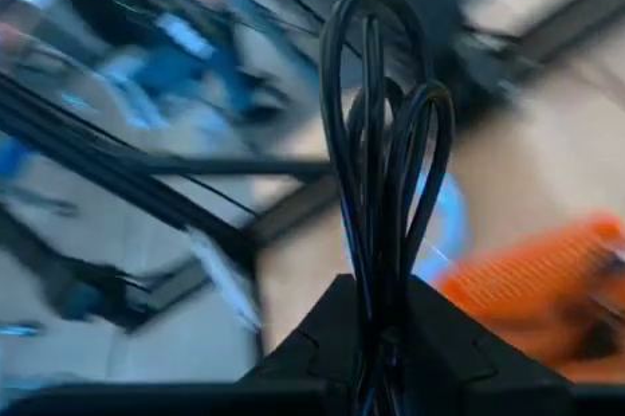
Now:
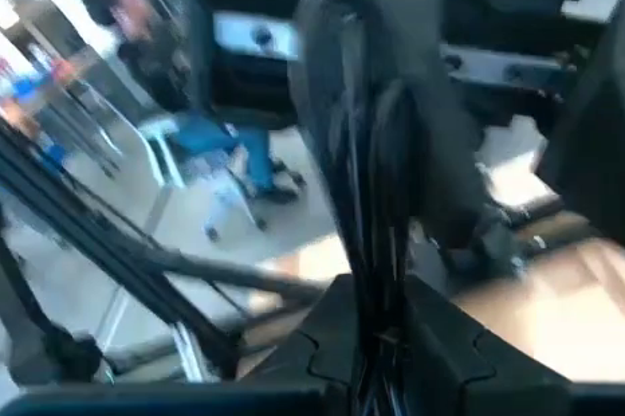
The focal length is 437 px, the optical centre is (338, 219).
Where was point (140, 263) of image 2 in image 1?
[134, 170]
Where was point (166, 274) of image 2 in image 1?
[163, 176]
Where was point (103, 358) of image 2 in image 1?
[130, 284]
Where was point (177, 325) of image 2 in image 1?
[187, 228]
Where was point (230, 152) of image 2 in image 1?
[199, 79]
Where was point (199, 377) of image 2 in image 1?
[222, 272]
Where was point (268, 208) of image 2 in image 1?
[255, 129]
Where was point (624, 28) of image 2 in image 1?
out of view
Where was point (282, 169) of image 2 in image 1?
[258, 84]
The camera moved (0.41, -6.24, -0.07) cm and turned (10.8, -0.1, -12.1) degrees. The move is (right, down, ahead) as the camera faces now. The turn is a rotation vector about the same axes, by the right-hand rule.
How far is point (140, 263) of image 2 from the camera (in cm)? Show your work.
In image 1: (134, 170)
Lens distortion: small
Corrected for the turn = (134, 170) rotated by (-10.8, 0.1, 12.1) degrees = (143, 211)
Disparity in y = 211 - 263 = -52 px
Pixels from centre = 211 - 219 = -8 px
Depth = (focal length × move down - pixels from centre × move ahead) / disparity = (437 × (-6.24) - (-8) × (-0.07)) / (-52) = (-2726.88 - 0.56) / (-52) = -2727.44 / (-52) = 52.5 cm
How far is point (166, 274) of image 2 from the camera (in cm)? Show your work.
In image 1: (163, 176)
Lens distortion: small
Corrected for the turn = (163, 176) rotated by (-10.8, 0.1, 12.1) degrees = (170, 223)
Disparity in y = 223 - 274 = -51 px
Pixels from centre = 223 - 219 = 4 px
Depth = (focal length × move down - pixels from centre × move ahead) / disparity = (437 × (-6.24) - 4 × (-0.07)) / (-51) = (-2726.88 - (-0.28)) / (-51) = -2726.6 / (-51) = 53.5 cm
